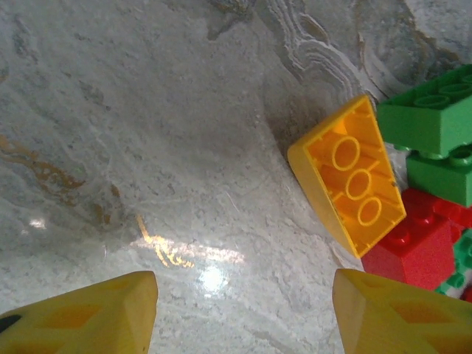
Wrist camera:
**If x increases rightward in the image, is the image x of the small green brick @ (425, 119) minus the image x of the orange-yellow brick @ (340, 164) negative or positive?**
Positive.

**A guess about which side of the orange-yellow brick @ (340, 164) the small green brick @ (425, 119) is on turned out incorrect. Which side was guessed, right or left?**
Left.

